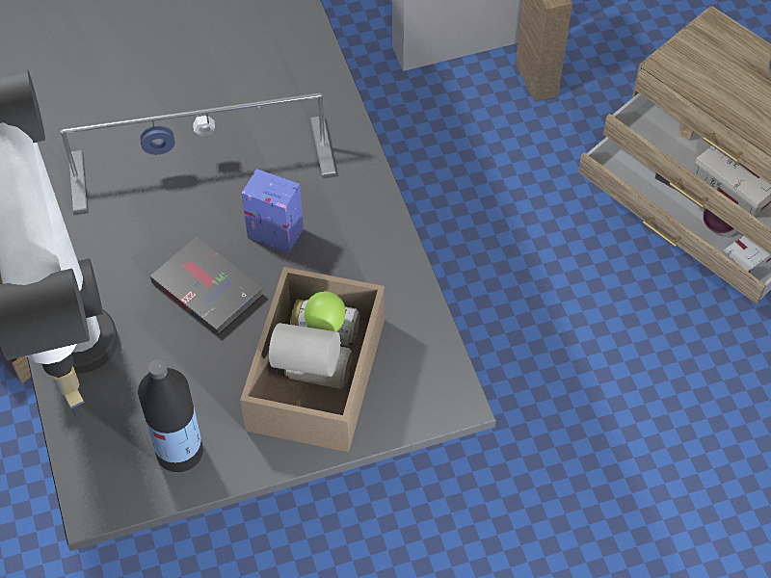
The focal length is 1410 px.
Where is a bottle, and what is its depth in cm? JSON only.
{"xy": [171, 417], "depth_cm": 242.9}
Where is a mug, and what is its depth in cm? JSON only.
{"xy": [305, 349], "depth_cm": 255.9}
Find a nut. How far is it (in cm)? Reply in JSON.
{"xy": [203, 125], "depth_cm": 289.6}
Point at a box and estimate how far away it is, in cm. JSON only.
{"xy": [273, 210], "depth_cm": 277.0}
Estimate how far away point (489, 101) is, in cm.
427.6
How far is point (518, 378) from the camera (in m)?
3.745
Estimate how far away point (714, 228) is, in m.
3.781
